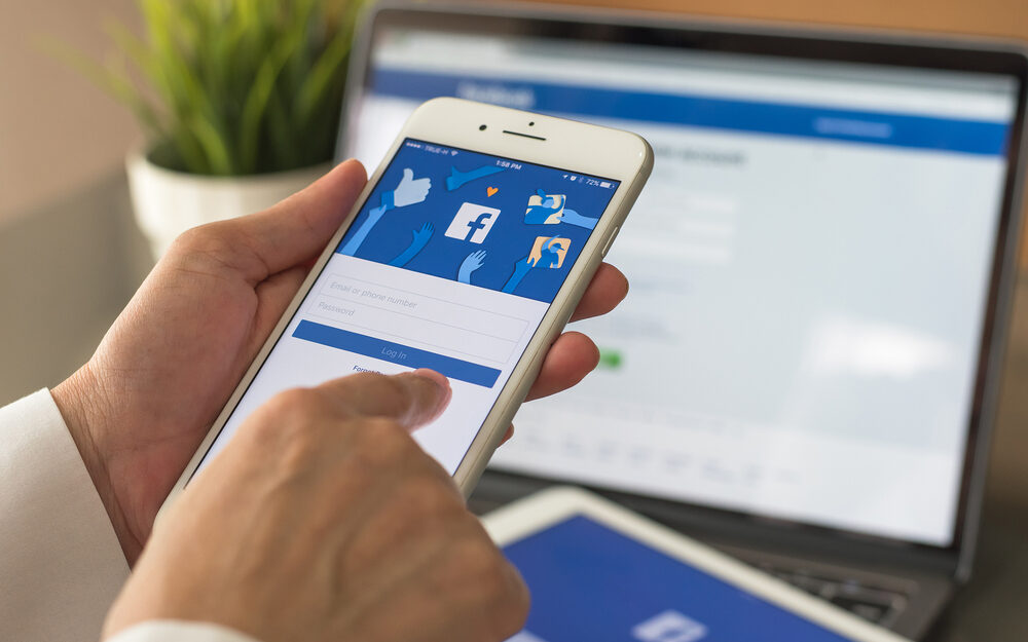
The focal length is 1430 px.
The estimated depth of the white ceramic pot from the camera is 738 mm.
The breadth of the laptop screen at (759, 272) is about 276 mm.
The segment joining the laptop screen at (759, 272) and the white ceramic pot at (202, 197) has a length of 318 mm.
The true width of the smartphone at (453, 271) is 82 mm.
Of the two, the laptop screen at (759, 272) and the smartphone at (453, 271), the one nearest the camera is the smartphone.
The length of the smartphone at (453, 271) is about 187 mm.
